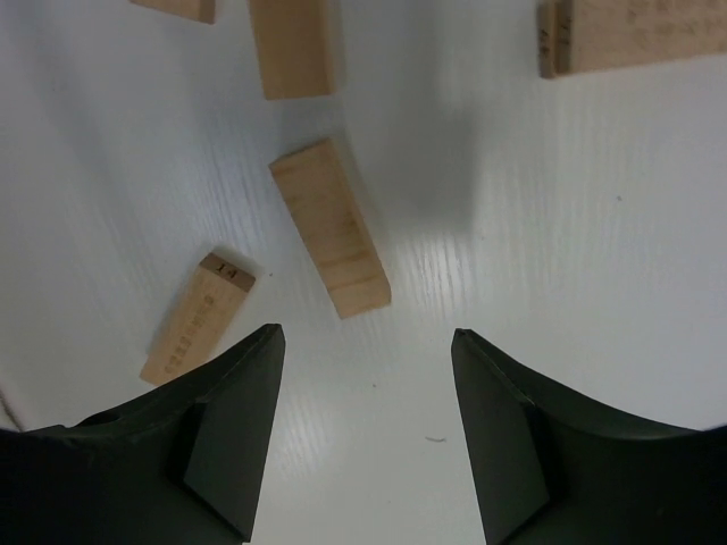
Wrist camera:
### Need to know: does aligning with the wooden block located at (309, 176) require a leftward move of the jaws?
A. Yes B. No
A

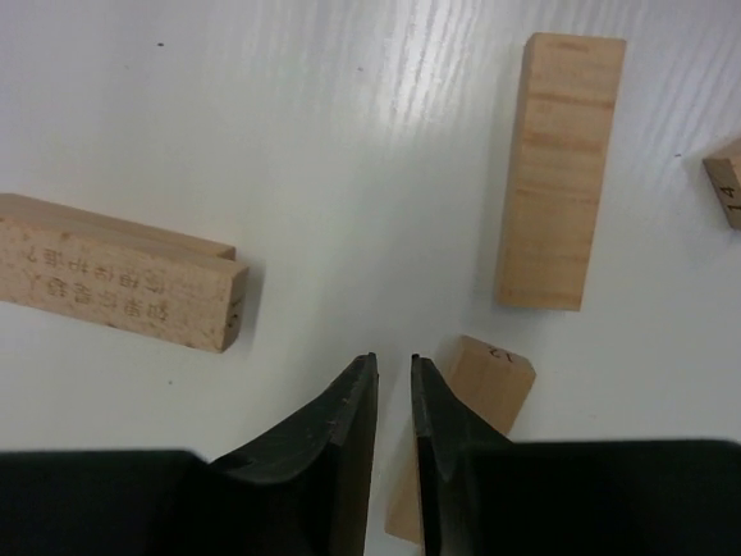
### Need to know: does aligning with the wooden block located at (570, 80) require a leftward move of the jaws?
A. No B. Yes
A

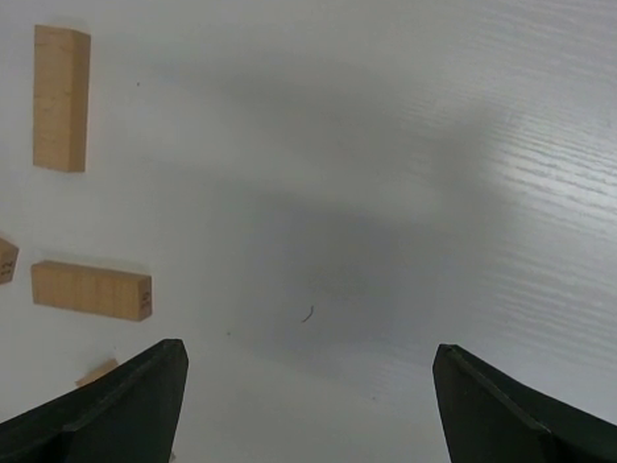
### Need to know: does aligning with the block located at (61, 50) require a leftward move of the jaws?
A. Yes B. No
A

